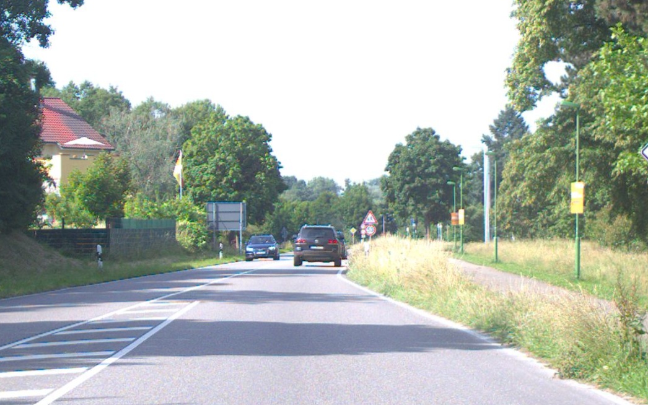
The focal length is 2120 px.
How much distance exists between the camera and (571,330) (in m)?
23.8

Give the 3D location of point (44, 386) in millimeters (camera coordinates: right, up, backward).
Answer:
(-2688, -1766, -20354)

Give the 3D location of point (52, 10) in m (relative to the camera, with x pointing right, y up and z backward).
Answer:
(-8.46, 5.94, -65.94)

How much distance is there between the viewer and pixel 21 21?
66.7 metres

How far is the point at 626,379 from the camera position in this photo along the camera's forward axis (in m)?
20.8

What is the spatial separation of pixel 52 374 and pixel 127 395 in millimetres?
2673

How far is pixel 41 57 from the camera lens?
6534 centimetres

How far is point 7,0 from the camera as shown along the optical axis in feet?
215

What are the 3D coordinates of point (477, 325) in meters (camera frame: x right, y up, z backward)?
(2.41, -1.92, -33.49)

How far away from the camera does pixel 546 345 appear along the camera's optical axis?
2672 cm

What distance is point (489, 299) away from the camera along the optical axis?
34987 millimetres

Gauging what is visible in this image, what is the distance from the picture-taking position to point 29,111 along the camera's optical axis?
72.0m

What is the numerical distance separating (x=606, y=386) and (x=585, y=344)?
6.90 feet

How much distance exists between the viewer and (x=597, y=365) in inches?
863
